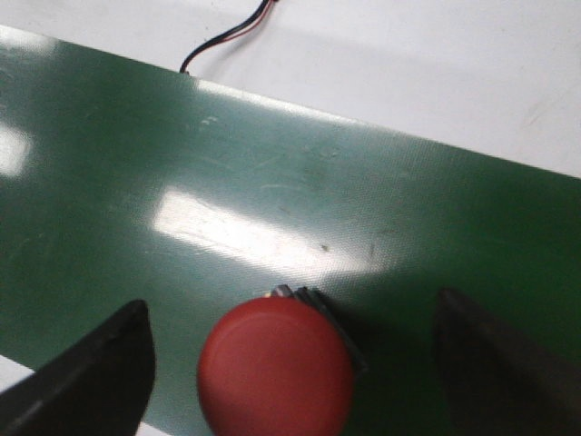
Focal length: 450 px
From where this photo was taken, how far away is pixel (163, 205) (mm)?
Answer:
198
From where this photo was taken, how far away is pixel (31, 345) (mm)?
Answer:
196
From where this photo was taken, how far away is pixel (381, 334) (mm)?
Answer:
172
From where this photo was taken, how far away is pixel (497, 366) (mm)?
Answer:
87
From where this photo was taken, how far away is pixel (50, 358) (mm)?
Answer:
194
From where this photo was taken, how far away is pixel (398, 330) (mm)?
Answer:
172
